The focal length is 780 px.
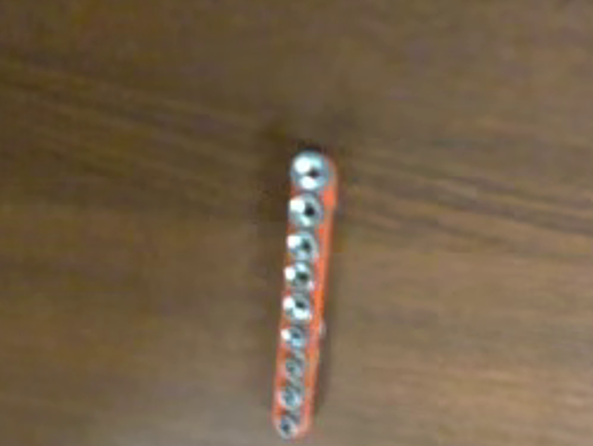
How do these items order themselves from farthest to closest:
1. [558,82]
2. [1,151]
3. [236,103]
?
[1,151]
[236,103]
[558,82]

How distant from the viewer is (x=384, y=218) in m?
0.336

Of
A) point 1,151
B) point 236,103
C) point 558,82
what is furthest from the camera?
point 1,151

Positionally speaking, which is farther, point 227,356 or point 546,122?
point 227,356

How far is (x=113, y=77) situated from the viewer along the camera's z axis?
36.0 centimetres

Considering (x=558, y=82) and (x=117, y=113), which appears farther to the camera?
(x=117, y=113)

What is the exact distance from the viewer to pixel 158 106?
1.168ft

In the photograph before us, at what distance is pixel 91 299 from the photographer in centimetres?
36.3

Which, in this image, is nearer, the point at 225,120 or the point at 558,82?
the point at 558,82

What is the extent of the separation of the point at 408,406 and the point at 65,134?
200 millimetres

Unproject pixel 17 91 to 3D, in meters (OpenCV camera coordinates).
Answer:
(-0.131, -0.061, 0.369)

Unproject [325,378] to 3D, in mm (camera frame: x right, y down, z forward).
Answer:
(13, 69, 342)

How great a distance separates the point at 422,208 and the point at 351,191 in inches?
1.24

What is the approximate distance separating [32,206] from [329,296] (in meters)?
0.149

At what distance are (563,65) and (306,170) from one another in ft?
0.369

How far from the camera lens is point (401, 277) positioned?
0.335 metres

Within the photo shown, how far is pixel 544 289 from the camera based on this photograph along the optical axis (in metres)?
0.323

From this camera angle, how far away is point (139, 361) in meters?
0.359

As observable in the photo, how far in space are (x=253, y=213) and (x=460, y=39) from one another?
114 mm

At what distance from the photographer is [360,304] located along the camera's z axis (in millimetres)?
338

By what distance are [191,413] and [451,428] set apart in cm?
11.9

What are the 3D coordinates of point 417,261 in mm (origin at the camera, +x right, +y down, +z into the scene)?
(52, 17, 333)

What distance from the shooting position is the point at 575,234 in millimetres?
321
